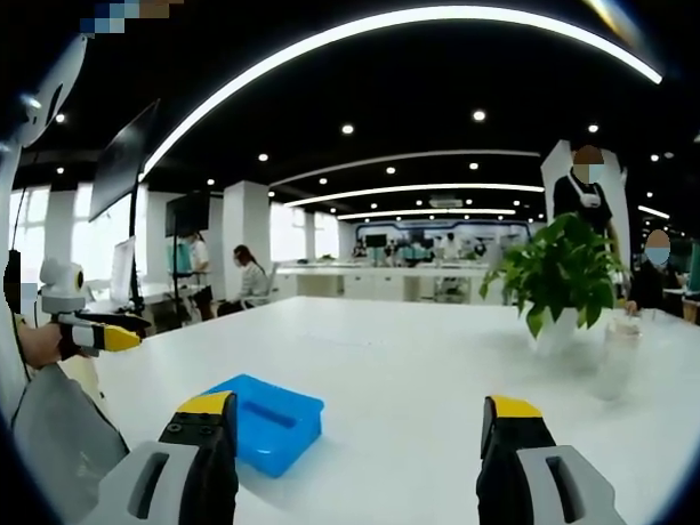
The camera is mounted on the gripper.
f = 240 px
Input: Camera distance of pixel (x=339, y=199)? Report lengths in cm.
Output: 502.1 cm.
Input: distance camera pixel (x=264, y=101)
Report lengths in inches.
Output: 85.4 in.
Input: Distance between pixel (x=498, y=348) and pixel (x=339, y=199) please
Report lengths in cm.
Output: 481.7 cm.
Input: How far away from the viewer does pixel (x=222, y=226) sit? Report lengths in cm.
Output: 433.5 cm.
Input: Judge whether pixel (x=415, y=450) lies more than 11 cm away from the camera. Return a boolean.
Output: True
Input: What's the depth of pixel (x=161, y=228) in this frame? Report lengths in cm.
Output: 326.8 cm.
